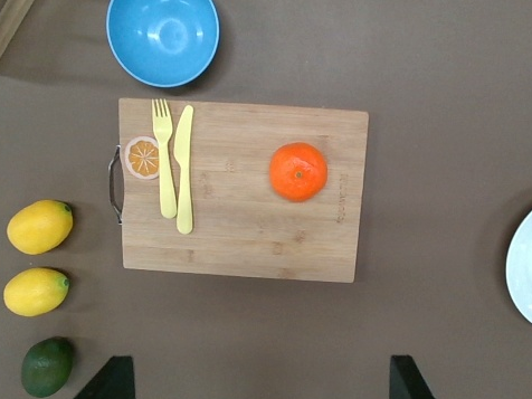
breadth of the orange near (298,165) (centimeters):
7
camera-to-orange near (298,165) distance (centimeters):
53
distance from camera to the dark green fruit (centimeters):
61
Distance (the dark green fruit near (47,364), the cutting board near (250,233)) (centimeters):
34
